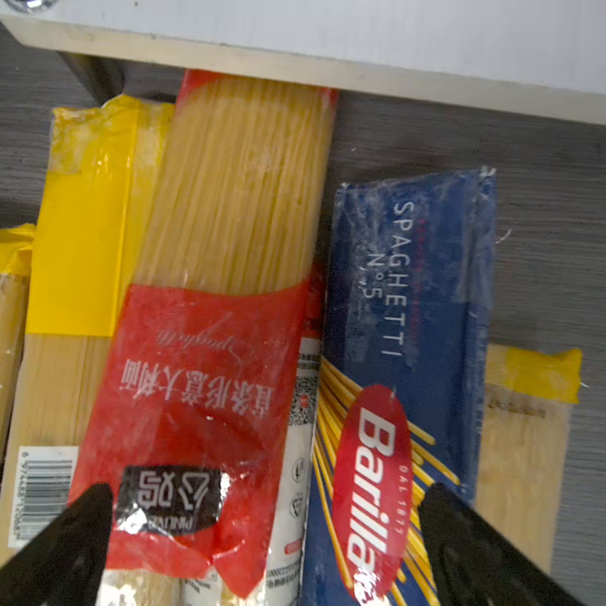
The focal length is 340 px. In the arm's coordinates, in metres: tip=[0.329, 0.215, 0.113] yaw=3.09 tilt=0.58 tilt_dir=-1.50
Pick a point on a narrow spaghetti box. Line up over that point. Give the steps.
Narrow spaghetti box: at (410, 315)
Where the gripper would land: (275, 453)
Error right in the picture ≈ 0.059 m
Error up in the picture ≈ 0.052 m
Picture right, in the arm's axes = (cos(yaw), sin(yaw)) = (cos(3.09), sin(3.09)) = (-0.999, 0.052)
Picture up, in the arm's axes = (-sin(yaw), cos(yaw)) = (-0.052, -0.999)
Move = error right · picture right + error up · picture up = 0.059 · (-0.999, 0.052) + 0.052 · (-0.052, -0.999) = (-0.062, -0.049) m
New position = tip + move = (0.329, 0.215) + (-0.062, -0.049) = (0.267, 0.166) m
Distance to move = √((-0.062)² + (-0.049)²) = 0.079 m
Lined up already (within 0.02 m)? 0.079 ≥ 0.02, so no
